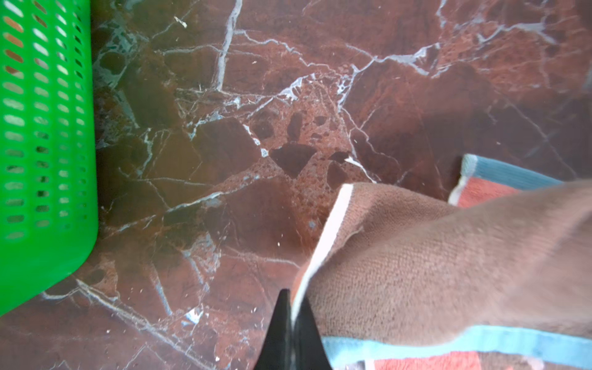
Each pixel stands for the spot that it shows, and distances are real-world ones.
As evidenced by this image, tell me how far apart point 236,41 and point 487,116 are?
185 mm

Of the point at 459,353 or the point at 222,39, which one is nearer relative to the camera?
the point at 459,353

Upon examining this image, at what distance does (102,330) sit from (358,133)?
0.231 metres

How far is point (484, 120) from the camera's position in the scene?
0.144 m

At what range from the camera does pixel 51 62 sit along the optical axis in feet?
0.387

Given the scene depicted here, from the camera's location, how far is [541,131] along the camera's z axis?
14.2 cm

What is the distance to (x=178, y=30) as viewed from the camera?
0.513 ft

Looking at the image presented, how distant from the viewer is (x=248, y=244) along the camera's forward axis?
0.491ft

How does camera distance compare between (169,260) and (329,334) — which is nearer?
(329,334)

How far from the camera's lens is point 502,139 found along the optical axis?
143mm

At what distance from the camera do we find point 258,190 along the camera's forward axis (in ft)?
0.493

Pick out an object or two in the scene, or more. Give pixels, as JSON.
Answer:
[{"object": "bear towel", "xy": [432, 272]}]

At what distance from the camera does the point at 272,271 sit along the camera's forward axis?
148 millimetres

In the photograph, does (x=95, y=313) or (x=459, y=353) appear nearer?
(x=459, y=353)

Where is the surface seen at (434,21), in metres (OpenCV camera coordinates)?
(0.099, -0.108, 0.148)

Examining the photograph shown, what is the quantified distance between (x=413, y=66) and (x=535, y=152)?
9.9cm

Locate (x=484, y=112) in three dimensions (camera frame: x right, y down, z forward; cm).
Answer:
(13.2, -4.7, 14.4)

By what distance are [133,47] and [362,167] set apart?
0.627 ft
